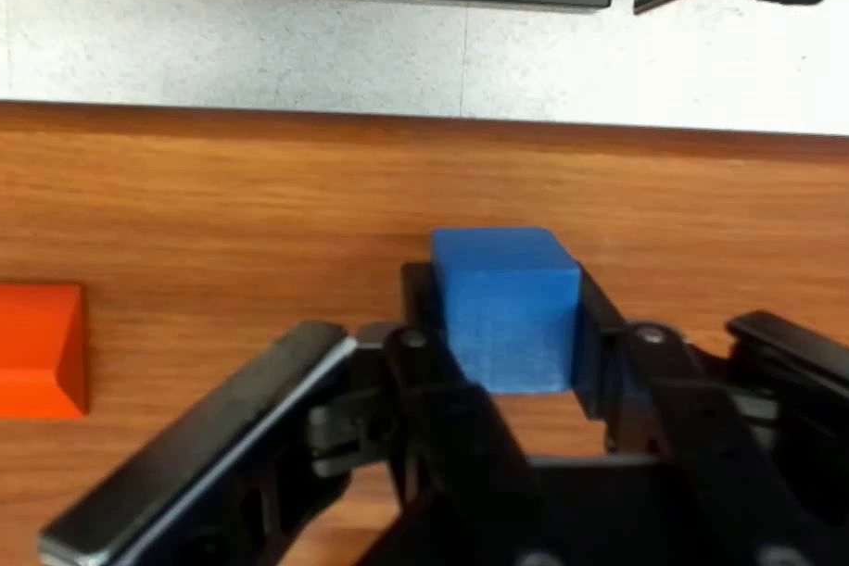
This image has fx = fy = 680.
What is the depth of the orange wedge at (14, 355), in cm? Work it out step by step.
Actual span: about 3.8 cm
Edge pixels: (14, 282), (14, 418)
Apparent span = 418 - 282 = 136 px
Depth = focal length * actual span / apparent span = 680 * 3.8 / 136 = 19.0 cm
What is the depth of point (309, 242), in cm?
18.9
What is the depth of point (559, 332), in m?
0.147
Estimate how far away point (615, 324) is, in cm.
13.6
